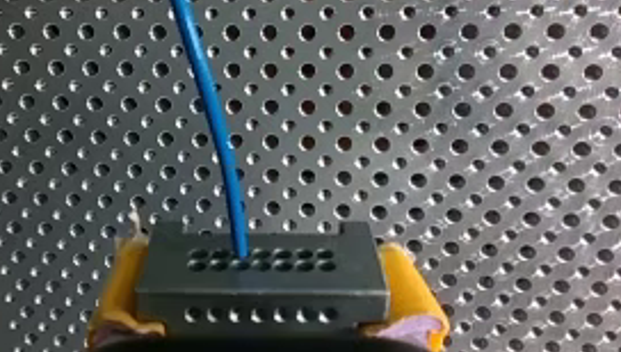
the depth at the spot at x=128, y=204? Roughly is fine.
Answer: 16 inches
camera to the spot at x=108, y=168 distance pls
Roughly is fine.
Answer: 15 inches
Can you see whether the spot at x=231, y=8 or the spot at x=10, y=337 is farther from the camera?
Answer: the spot at x=10, y=337
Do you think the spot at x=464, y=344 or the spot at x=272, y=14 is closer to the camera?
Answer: the spot at x=272, y=14
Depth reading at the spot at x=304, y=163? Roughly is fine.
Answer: 15 inches
